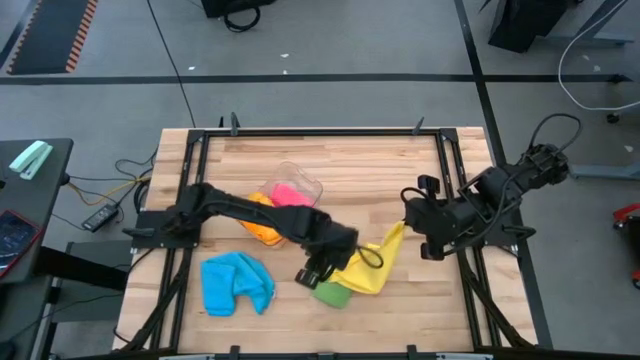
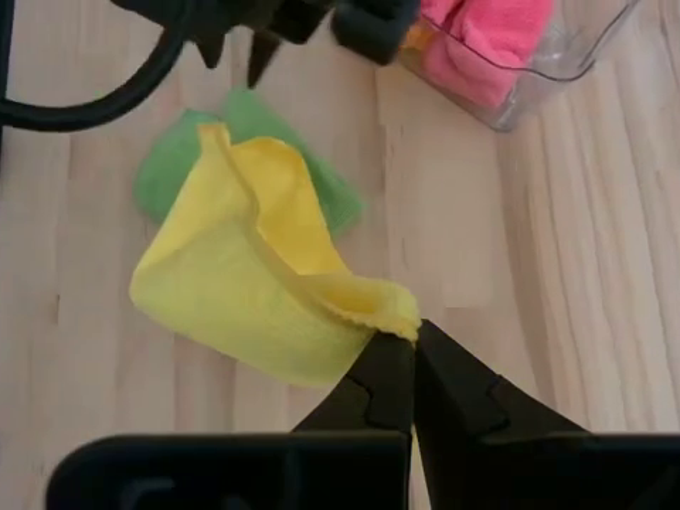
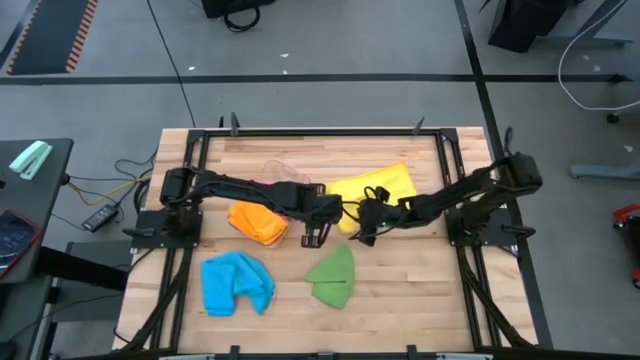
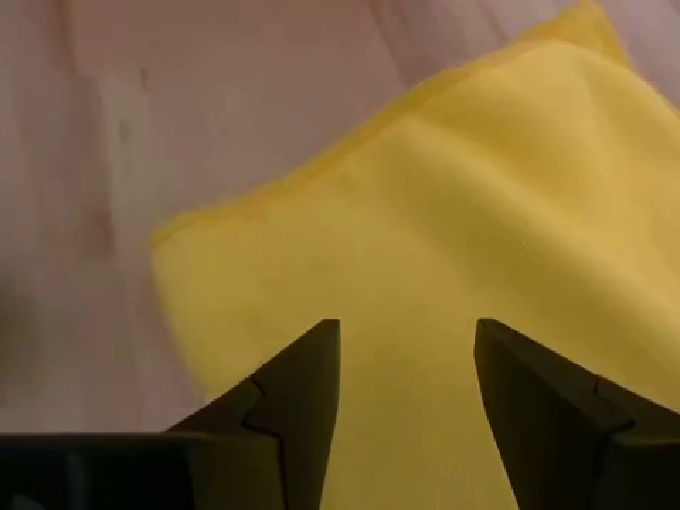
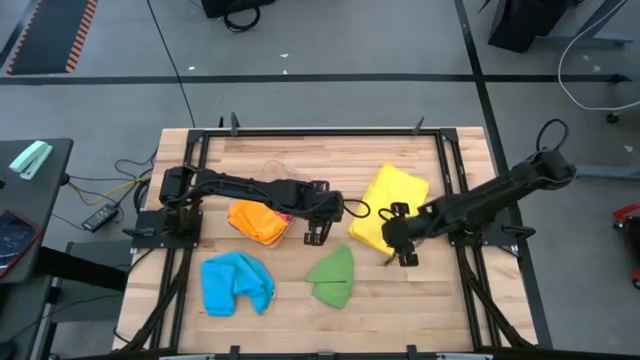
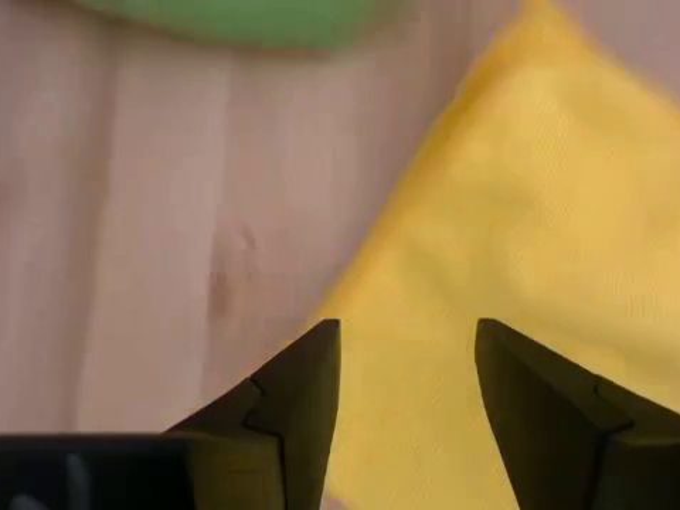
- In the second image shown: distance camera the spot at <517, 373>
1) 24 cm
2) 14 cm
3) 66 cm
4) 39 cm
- 4
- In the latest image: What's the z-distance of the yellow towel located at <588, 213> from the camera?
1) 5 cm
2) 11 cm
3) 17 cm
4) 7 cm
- 3
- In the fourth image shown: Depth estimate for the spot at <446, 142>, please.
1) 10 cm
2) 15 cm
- 2
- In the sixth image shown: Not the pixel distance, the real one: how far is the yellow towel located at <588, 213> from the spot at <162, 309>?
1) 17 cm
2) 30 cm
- 1
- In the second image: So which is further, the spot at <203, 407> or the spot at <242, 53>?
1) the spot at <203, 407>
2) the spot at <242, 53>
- 2
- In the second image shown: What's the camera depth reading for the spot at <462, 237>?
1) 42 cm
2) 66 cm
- 1
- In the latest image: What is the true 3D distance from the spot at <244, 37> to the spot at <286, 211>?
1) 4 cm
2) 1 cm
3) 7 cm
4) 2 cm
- 3
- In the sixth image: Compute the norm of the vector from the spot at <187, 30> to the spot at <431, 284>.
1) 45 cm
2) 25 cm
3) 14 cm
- 3
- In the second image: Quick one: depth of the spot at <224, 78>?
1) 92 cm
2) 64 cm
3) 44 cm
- 3
